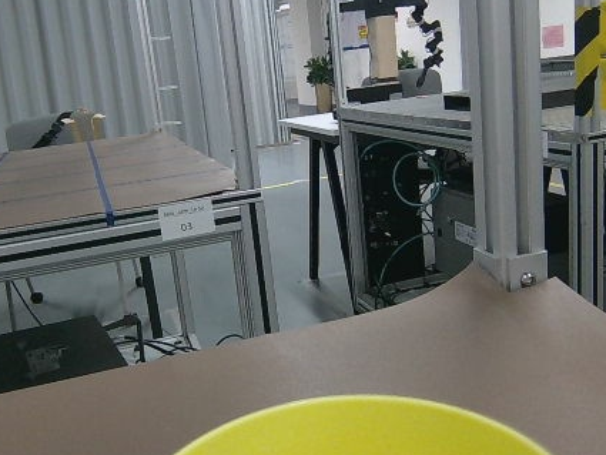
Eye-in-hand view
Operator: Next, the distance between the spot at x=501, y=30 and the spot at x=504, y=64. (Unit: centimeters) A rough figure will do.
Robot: 2 centimeters
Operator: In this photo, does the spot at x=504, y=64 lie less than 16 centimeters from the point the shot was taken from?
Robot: no
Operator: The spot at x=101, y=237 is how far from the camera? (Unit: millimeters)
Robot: 933 millimeters
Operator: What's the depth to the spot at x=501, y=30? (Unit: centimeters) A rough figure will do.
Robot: 38 centimeters
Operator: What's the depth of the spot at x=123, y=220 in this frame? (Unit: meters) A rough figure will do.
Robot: 0.94 meters
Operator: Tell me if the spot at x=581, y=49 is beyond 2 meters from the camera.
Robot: no
